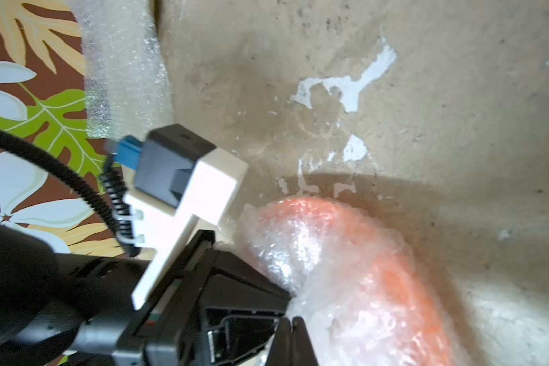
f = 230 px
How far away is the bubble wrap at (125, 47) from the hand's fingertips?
Roughly 38.2 centimeters.

